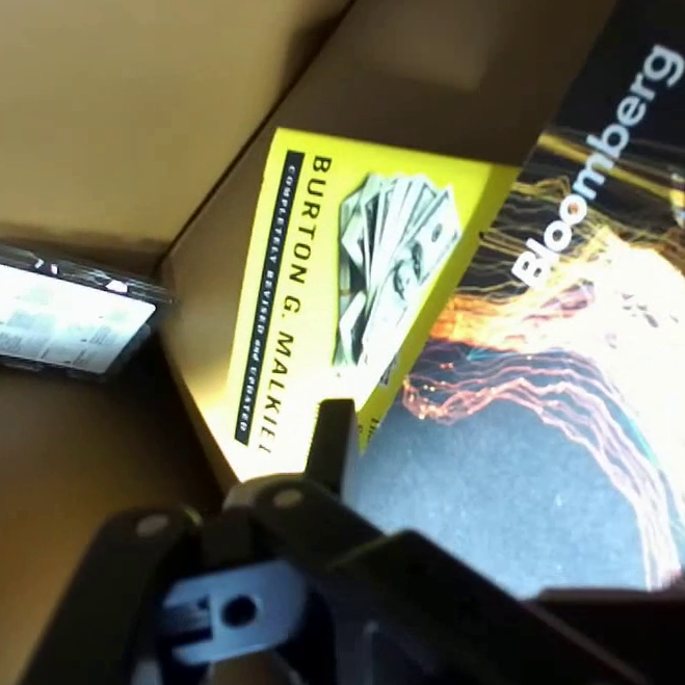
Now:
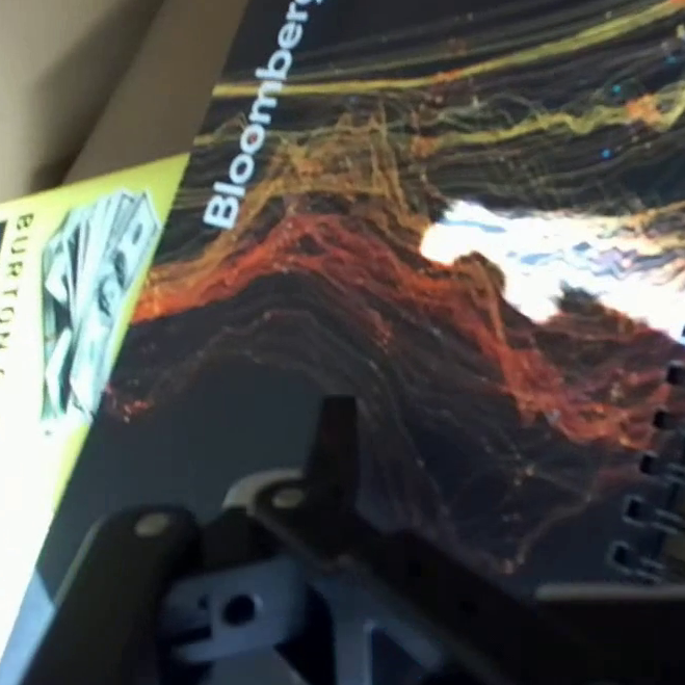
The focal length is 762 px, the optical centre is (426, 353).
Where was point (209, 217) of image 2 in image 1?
[518, 270]
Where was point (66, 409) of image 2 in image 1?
[357, 362]
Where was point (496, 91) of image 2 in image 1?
out of view
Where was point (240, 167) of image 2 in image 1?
[556, 234]
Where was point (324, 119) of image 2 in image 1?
[652, 223]
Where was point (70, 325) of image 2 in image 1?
[364, 290]
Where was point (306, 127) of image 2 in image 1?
[631, 222]
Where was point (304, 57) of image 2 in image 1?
[641, 143]
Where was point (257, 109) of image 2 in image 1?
[582, 180]
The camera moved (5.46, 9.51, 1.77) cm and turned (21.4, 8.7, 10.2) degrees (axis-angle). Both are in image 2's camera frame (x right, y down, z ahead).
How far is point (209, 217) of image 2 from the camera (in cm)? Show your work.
Match in image 1: (518, 270)
Lens distortion: small
With the camera's turn undone = (518, 270) rotated by (-21.4, -8.7, -10.2) degrees = (412, 553)
Parallax in y = 553 - 217 = 336 px
Pixels from centre = 553 - 353 = 200 px
Depth = (focal length * move down - pixels from centre * move ahead) / parallax = (762 * 9.51 - 200 * 1.77) / 336 = (7246.62 - 354) / 336 = 6892.62 / 336 = 20.5 cm
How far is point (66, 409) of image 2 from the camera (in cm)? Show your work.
Match in image 1: (357, 362)
Lens distortion: small
With the camera's turn undone = (357, 362) rotated by (-21.4, -8.7, -10.2) degrees = (257, 691)
Parallax in y = 691 - 409 = 282 px
Pixels from centre = 691 - 353 = 338 px
Depth = (focal length * move down - pixels from centre * move ahead) / parallax = (762 * 9.51 - 338 * 1.77) / 282 = (7246.62 - 598.26) / 282 = 6648.36 / 282 = 23.6 cm
